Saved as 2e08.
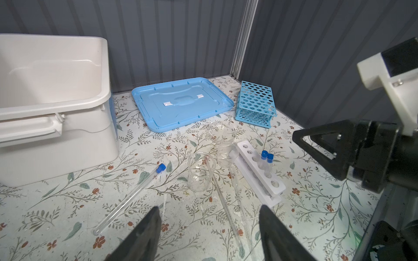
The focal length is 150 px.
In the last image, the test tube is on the left.
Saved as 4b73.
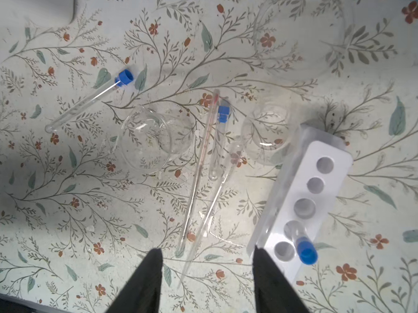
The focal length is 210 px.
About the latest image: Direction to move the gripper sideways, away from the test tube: right.
